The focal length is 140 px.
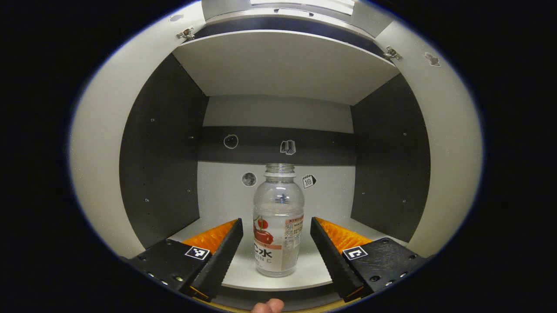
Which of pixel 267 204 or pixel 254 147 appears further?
pixel 254 147

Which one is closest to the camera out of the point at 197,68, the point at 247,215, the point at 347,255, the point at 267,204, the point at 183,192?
the point at 347,255

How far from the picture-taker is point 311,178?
14.77 inches

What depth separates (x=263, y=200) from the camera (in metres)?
0.137

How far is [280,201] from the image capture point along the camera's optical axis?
0.442ft

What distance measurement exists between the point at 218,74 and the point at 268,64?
0.118 m

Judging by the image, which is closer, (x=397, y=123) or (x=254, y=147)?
(x=397, y=123)

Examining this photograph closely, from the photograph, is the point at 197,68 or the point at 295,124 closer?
the point at 197,68

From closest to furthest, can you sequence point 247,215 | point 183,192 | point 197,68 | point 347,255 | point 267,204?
point 347,255 < point 267,204 < point 197,68 < point 183,192 < point 247,215

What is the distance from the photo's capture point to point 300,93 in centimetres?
35.0

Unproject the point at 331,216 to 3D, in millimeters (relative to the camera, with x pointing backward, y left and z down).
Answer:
(-382, -153, 200)

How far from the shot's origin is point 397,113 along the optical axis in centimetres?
20.7

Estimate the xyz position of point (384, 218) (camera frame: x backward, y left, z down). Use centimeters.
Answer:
(-23.2, -24.1, 15.7)

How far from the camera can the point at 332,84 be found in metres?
0.290

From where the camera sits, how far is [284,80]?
0.952 ft

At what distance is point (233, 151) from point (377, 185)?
38.1 cm

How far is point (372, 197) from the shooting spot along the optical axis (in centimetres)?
29.7

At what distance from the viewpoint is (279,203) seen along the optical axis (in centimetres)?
13.4

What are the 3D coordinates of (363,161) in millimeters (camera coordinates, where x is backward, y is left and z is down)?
(-355, -232, 8)

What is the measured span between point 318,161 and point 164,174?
0.369 metres

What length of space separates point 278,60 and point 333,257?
0.337 meters

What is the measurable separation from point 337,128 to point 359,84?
0.168m

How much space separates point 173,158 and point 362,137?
0.476 meters
